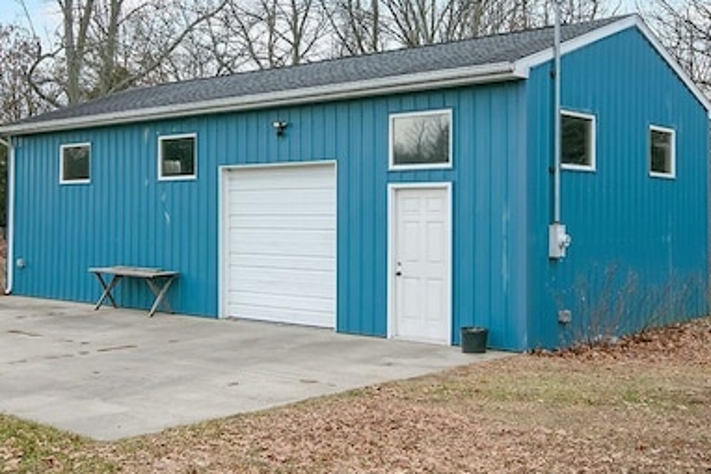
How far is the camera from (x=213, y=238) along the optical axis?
39.7 ft

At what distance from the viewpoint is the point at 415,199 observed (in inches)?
394

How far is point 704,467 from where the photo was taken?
17.1 feet

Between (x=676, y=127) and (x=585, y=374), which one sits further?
(x=676, y=127)

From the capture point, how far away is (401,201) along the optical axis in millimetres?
10144

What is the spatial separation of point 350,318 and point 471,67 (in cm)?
326

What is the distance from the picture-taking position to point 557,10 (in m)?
9.33

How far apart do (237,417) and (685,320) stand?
7.93 metres

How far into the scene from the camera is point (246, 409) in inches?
257

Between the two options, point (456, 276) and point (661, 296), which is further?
point (661, 296)

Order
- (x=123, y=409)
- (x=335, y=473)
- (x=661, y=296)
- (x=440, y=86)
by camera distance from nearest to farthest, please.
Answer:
(x=335, y=473) → (x=123, y=409) → (x=440, y=86) → (x=661, y=296)

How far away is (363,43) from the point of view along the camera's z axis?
2946 cm

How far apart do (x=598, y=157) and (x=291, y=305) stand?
13.5 feet

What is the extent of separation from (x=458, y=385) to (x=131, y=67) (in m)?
23.6

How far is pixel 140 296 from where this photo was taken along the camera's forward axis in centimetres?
1300

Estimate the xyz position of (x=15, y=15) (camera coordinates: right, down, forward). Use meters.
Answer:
(-10.22, -6.67, 26.55)

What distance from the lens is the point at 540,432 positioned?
236 inches

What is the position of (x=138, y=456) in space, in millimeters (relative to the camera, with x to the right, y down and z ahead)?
(-1275, 1291, 5242)

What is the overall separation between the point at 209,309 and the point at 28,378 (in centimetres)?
461

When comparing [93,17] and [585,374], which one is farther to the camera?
[93,17]

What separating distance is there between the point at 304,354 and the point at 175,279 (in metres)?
4.00

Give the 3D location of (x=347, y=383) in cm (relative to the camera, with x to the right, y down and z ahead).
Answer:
(-7, 124, 761)

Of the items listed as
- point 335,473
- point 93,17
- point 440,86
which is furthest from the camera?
point 93,17
